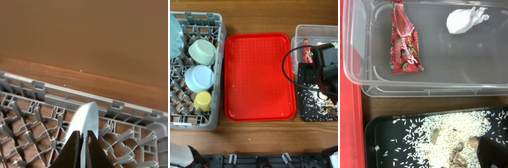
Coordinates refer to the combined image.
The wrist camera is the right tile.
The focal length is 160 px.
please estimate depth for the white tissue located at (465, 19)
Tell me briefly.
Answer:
It's about 26.0 cm away.
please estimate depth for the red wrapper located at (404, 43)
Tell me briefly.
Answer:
It's about 26.7 cm away.
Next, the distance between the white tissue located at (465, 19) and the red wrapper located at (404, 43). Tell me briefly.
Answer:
They're about 10.9 cm apart.
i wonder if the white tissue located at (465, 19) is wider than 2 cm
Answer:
yes
